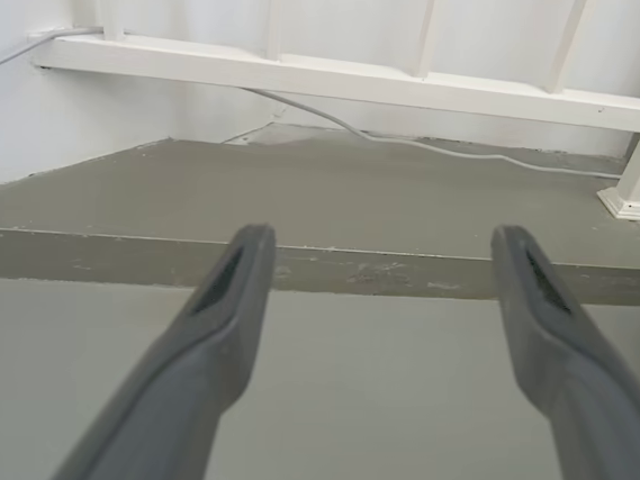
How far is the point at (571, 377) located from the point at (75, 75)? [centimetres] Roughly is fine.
75 cm
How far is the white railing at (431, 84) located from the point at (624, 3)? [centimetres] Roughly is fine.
45 cm
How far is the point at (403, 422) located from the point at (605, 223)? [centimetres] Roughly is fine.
47 cm
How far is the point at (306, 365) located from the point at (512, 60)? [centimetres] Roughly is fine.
65 cm
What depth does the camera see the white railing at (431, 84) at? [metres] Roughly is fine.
0.69 m
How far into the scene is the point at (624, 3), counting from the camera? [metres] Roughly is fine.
0.86 m
